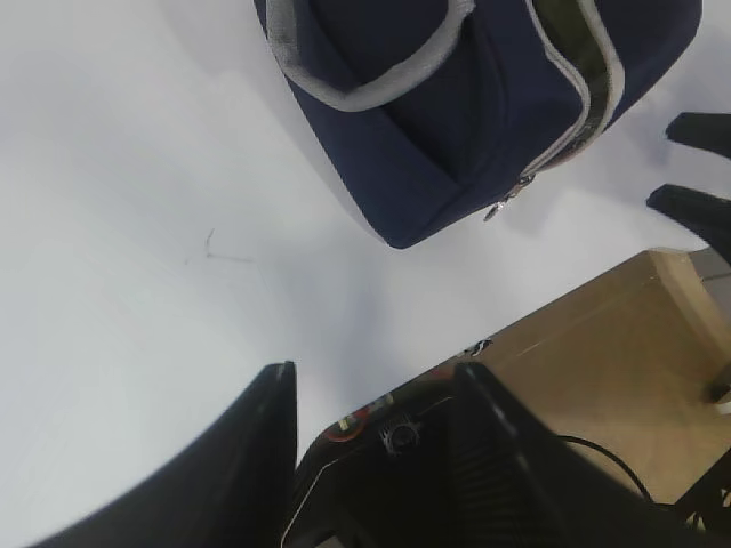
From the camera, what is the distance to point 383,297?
0.429 metres

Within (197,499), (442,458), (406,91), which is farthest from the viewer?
(442,458)

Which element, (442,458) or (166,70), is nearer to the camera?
(166,70)

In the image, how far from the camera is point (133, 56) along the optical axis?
41.9cm

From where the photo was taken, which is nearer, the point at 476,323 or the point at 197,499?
the point at 197,499

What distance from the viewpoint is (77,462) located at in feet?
1.193

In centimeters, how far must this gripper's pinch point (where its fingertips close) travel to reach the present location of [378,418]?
101.7

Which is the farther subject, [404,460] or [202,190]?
[404,460]

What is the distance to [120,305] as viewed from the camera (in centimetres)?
38.6

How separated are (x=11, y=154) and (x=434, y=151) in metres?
0.290

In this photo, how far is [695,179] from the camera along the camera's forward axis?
0.517 m

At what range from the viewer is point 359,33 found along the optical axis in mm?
303

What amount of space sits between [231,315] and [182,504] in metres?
0.341

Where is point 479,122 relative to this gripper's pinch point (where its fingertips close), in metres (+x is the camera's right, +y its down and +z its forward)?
(0.051, -0.098, 0.147)

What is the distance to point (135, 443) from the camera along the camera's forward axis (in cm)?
37.3

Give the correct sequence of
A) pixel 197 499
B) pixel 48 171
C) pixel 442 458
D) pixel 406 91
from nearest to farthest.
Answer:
pixel 197 499
pixel 406 91
pixel 48 171
pixel 442 458

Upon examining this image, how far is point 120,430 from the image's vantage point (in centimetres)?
37.3

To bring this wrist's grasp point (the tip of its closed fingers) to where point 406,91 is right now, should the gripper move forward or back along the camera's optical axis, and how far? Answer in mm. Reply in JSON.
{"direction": "forward", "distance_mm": 160}

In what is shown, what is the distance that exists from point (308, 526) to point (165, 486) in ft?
3.401

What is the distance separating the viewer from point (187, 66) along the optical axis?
427 millimetres

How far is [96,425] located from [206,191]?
0.174 m

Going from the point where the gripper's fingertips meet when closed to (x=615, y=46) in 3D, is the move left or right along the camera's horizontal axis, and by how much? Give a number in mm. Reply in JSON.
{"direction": "right", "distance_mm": 127}

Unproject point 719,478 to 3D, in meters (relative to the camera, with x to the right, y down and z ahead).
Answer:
(0.351, 0.222, 0.561)

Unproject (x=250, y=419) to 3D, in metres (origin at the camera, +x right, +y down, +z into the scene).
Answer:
(-0.018, 0.026, 0.091)

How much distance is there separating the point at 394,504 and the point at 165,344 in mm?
669

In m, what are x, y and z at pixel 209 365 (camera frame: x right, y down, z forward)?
(-0.108, 0.077, 0.392)

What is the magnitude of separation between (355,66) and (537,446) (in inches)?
10.61
